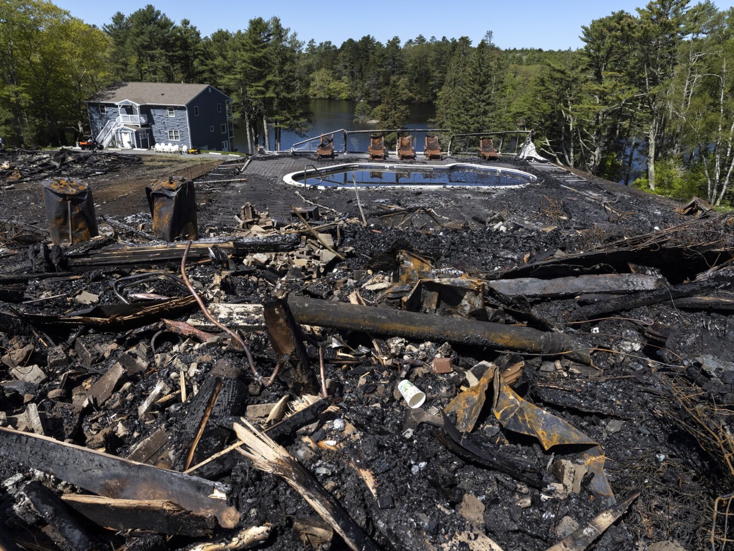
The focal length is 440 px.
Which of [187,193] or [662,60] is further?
[662,60]

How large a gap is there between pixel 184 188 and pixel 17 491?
6251 mm

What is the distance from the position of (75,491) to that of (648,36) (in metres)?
39.2

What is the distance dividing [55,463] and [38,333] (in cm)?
243

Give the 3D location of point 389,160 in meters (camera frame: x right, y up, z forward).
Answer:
(1.06, 5.31, 20.27)

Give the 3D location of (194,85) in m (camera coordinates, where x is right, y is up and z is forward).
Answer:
(-14.71, 16.24, 38.31)

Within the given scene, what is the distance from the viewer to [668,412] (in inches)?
155

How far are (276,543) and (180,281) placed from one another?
4390mm

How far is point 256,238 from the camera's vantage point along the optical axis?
7803 millimetres

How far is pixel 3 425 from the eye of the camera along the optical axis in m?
3.88

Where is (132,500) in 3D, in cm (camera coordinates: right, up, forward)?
(-162, -156, 313)

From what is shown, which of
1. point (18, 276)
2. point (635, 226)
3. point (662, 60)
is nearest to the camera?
point (18, 276)

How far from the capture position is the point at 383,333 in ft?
16.0

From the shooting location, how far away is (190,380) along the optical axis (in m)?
4.38

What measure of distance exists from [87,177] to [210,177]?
225 inches

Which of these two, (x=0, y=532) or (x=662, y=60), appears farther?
(x=662, y=60)

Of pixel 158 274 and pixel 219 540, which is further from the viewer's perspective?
pixel 158 274

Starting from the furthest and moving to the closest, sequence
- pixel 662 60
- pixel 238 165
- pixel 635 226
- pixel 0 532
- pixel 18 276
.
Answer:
1. pixel 662 60
2. pixel 238 165
3. pixel 635 226
4. pixel 18 276
5. pixel 0 532

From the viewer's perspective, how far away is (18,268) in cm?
692

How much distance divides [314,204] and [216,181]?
4.95 metres

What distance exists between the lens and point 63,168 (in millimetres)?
19409

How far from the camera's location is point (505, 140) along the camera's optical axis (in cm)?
3506

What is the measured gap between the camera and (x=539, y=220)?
11.6 metres
